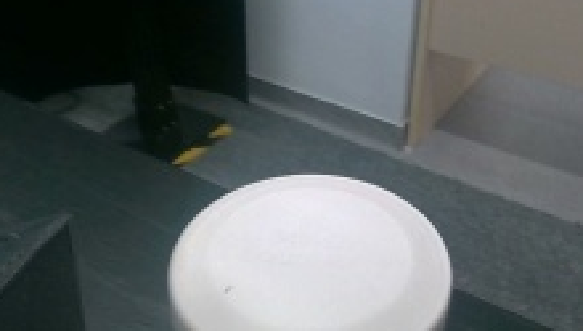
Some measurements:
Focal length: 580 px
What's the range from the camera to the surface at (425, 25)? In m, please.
1.72
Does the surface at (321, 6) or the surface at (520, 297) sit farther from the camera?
surface at (321, 6)
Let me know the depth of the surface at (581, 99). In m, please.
2.18
